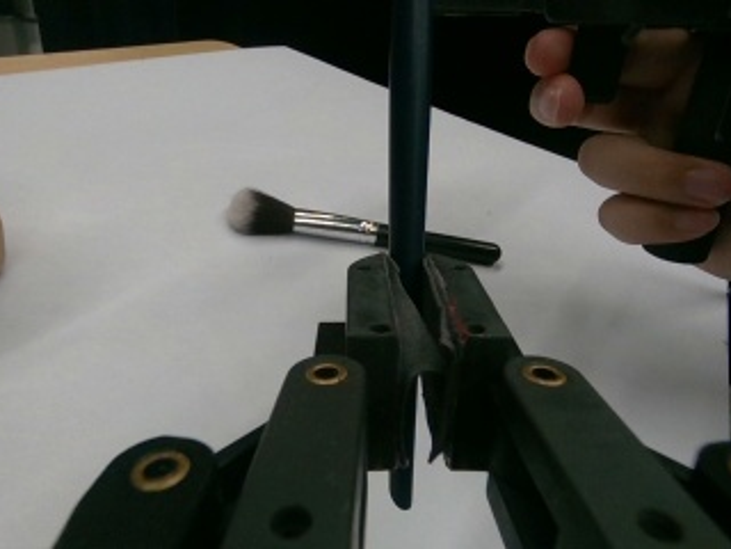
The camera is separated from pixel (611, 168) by 7.7 inches.
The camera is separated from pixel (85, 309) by 7.7 inches.
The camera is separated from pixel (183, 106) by 15.0 inches.
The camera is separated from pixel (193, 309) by 8.3 inches.
